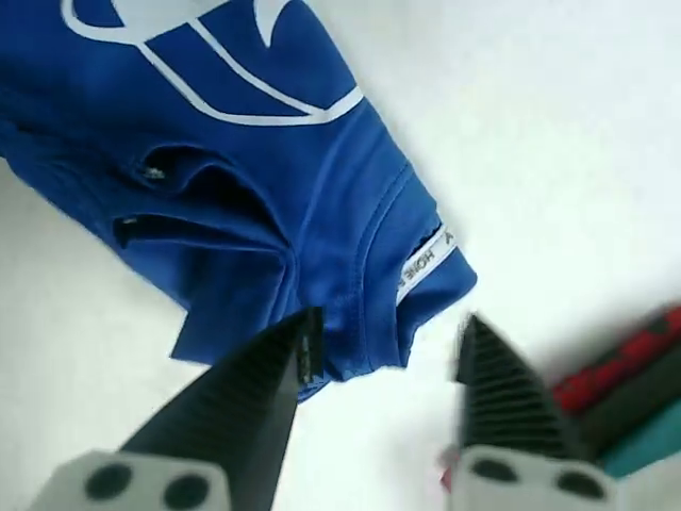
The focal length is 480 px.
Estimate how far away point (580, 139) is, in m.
0.20
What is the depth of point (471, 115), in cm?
19.4
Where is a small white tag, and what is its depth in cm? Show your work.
Location: (425, 256)
Edge pixels: (397, 291), (451, 233)
Apparent size = √((451 − 397)² + (291 − 233)²) = 79 px
Real size ≈ 3.2 cm
Distance from the camera = focal length × real size / apparent size = 480 × 3.2 / 79 = 19.4 cm
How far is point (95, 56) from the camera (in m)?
0.17
